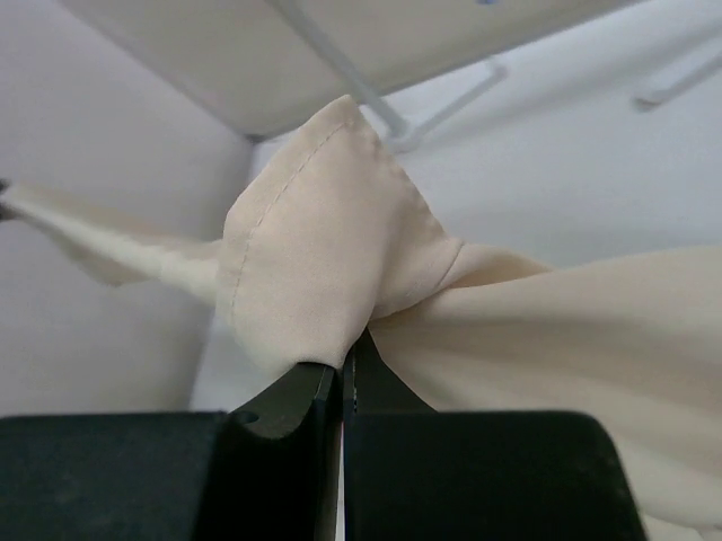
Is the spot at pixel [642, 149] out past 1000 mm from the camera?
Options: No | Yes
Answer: No
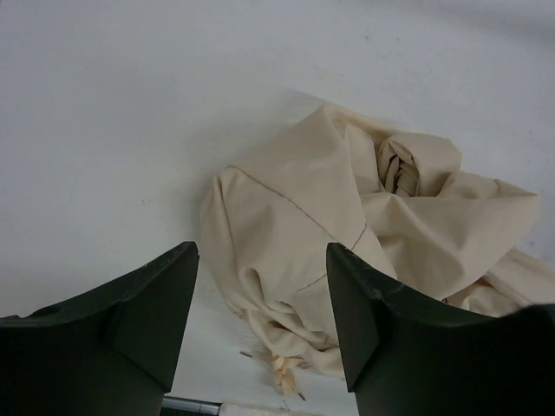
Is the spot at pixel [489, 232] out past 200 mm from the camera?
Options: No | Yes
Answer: Yes
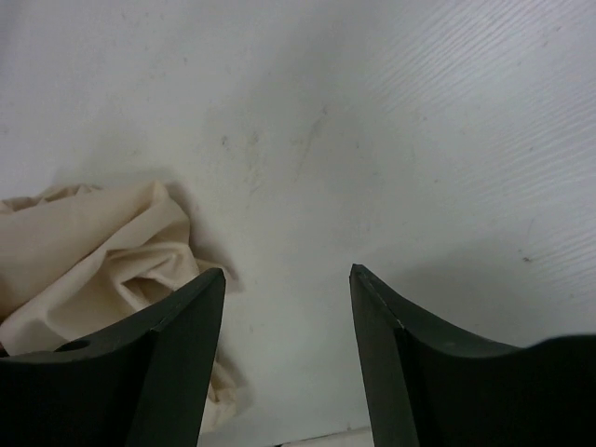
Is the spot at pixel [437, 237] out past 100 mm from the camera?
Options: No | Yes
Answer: Yes
